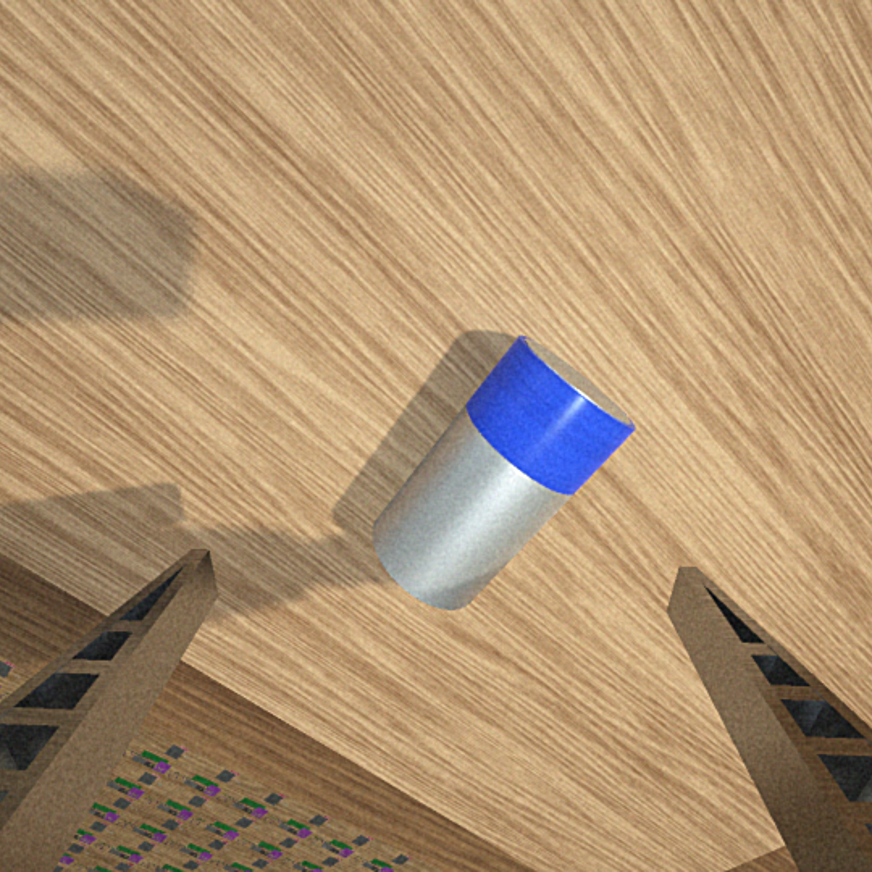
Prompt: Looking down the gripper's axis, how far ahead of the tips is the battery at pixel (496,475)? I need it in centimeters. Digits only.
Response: 0.8

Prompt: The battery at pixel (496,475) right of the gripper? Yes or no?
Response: yes

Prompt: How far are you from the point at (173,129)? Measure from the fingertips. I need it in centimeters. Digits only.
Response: 11.2

